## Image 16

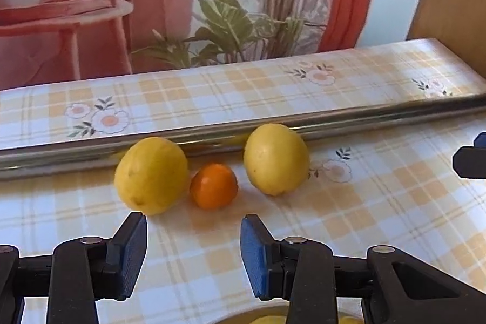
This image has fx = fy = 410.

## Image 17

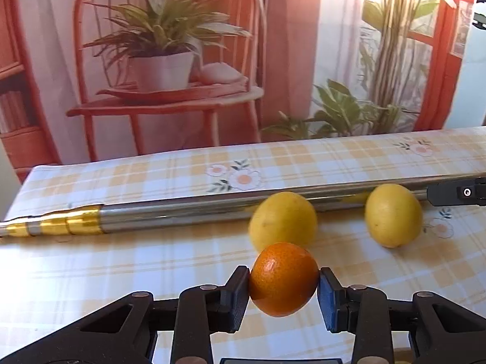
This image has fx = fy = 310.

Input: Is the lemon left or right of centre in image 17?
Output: right
